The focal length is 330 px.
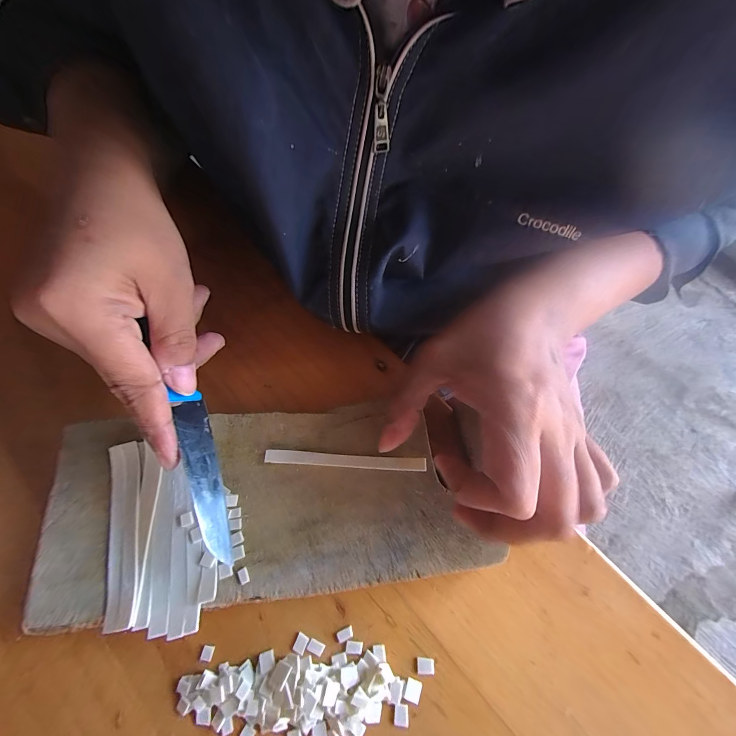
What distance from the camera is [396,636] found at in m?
0.174

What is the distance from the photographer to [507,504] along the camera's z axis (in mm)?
126

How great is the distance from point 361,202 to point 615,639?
0.903ft

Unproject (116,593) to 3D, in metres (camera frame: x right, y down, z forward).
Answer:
(-0.128, 0.115, 0.166)

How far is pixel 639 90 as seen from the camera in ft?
0.456

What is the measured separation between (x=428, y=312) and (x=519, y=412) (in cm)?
9.9

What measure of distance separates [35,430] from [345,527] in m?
0.208

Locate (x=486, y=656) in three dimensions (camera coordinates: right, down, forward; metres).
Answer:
(0.063, 0.152, 0.172)

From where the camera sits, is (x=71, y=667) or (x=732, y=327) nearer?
(x=71, y=667)

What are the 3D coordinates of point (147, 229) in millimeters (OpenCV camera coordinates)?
(-108, -68, 159)

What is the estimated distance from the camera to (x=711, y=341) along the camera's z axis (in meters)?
1.053

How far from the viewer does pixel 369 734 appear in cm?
15.9

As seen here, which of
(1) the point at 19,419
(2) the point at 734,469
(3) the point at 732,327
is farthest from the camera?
(3) the point at 732,327

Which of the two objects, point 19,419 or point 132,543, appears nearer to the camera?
point 132,543

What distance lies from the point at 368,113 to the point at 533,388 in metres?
0.162

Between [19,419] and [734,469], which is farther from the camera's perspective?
[734,469]

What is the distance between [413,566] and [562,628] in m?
0.088

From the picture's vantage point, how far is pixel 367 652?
0.560 feet

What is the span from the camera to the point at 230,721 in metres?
0.161

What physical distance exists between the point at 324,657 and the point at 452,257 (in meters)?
0.228

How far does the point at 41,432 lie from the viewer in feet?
0.682

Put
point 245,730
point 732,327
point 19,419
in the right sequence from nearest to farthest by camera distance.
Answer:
point 245,730 → point 19,419 → point 732,327

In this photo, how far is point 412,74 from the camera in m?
0.159
